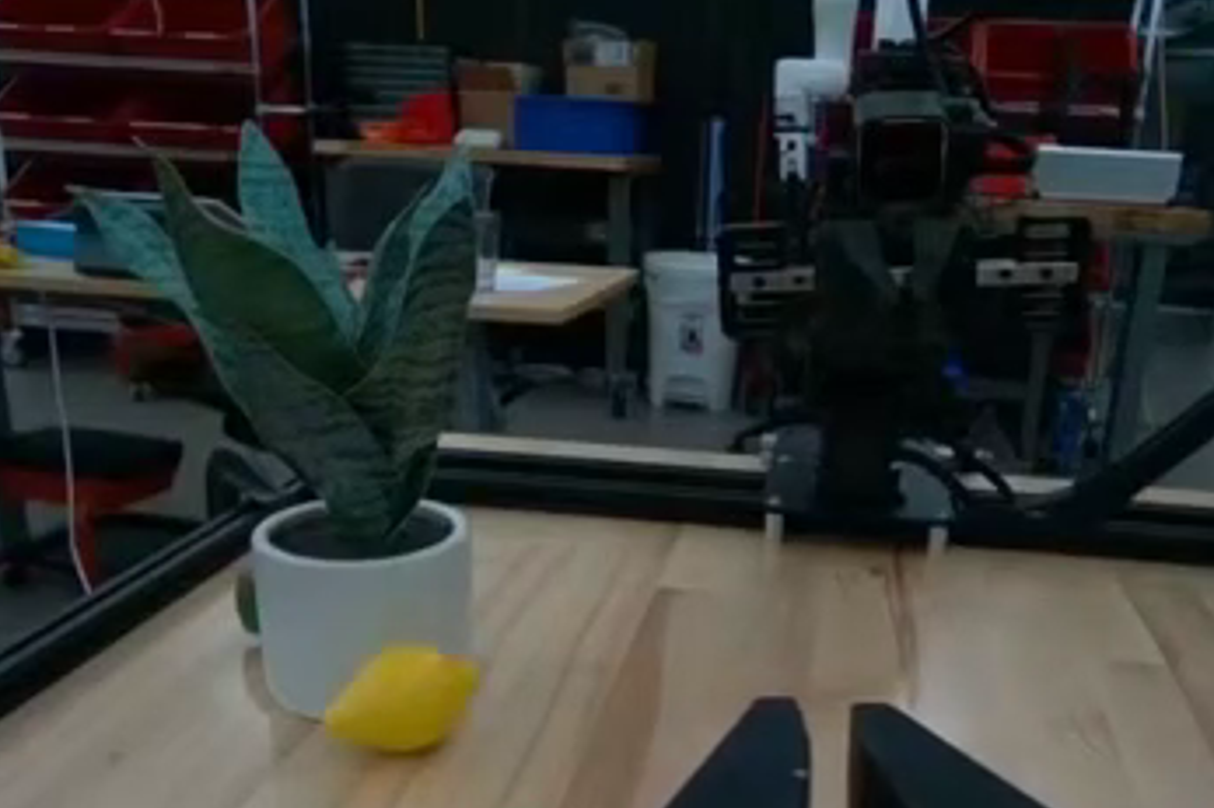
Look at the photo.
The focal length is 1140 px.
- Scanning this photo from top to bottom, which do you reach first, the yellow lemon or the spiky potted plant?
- The spiky potted plant.
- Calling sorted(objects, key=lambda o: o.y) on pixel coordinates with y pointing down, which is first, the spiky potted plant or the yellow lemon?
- The spiky potted plant.
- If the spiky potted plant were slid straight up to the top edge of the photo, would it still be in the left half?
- Yes.
